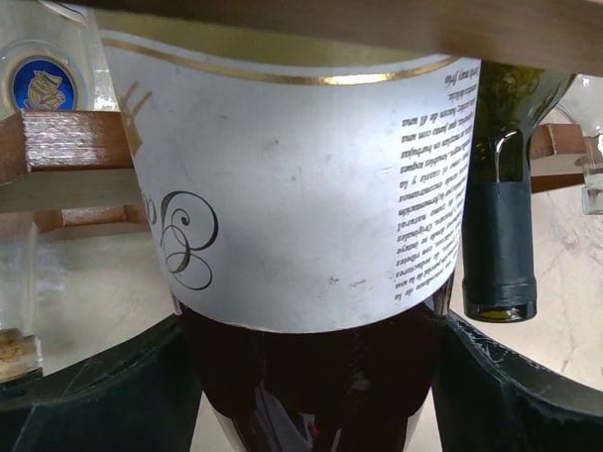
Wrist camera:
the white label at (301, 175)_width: 0.066 m
